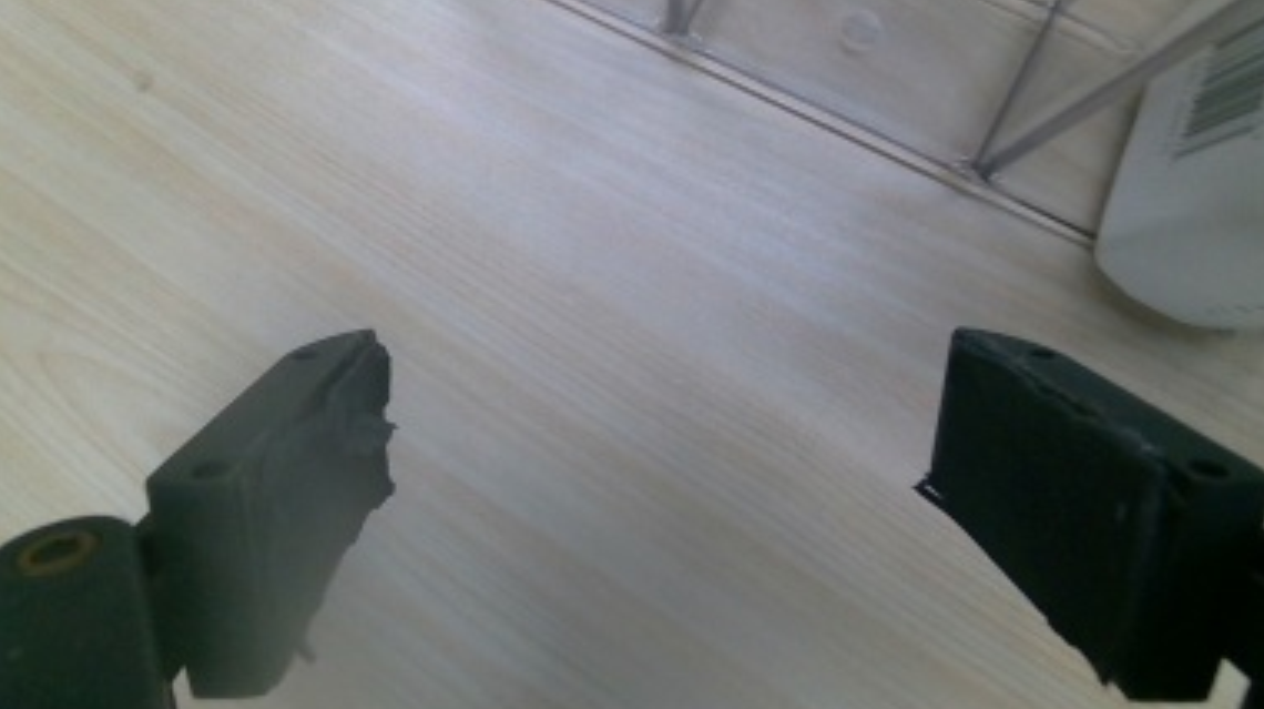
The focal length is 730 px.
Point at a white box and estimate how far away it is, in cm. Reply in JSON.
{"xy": [1222, 178], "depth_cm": 12.7}
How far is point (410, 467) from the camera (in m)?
0.187
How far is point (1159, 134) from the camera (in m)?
0.152
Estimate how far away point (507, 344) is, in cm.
18.6
